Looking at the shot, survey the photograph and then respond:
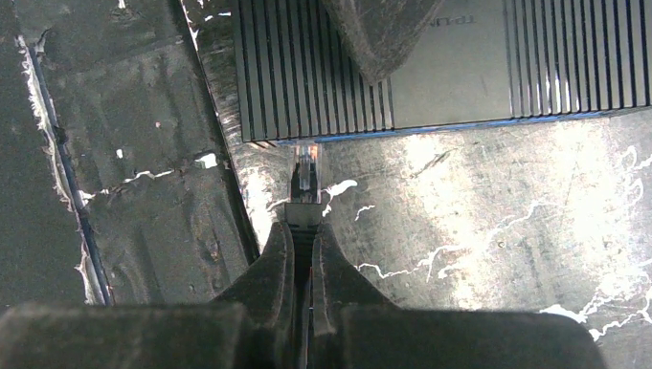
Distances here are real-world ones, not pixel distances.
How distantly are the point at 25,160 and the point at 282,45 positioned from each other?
0.118 meters

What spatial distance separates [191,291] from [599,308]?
16.2 centimetres

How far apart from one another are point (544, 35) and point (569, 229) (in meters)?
0.075

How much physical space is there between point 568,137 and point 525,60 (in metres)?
0.043

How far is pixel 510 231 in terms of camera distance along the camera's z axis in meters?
0.164

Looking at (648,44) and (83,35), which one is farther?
(83,35)

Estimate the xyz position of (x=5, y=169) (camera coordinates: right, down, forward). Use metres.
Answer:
(-0.132, -0.006, 0.164)

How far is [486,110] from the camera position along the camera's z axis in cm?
13.8

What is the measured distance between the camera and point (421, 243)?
164 mm

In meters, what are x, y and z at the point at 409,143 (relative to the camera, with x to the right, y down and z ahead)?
(0.032, -0.016, 0.163)

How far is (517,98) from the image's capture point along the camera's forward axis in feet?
0.454

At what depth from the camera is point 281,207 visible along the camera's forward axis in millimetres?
164

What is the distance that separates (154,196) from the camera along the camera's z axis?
16.7 cm

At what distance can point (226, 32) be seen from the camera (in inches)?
6.35

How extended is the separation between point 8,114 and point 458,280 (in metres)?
0.194

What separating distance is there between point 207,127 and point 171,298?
0.072 metres

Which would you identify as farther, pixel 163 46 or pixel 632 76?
pixel 163 46

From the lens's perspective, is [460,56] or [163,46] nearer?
[460,56]

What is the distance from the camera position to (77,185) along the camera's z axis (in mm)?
167

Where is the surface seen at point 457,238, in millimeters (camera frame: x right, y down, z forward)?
(51, 21, 164)

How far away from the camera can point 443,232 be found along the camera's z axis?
164mm
